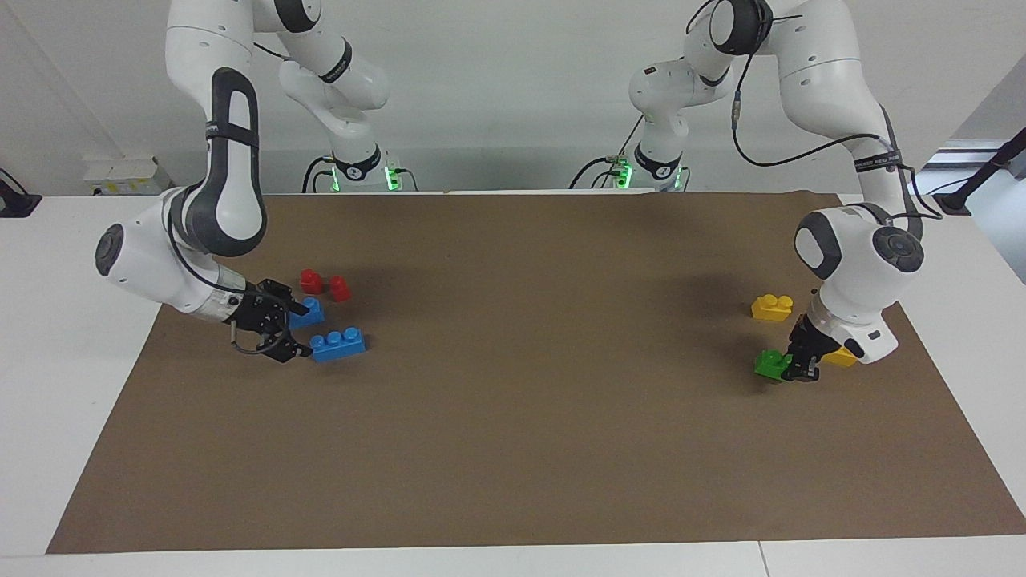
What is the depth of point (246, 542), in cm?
77.9
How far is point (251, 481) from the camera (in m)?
0.835
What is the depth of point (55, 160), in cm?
183.7
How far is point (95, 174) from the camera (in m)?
1.841
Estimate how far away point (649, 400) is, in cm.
93.2
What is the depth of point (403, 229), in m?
1.172
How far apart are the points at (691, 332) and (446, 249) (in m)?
0.568
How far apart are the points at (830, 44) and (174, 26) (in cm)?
92.9
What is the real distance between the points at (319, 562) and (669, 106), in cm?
113.9
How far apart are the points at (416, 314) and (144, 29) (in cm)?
130.7
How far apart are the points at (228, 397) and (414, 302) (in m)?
0.388
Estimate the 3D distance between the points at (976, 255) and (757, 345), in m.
0.665
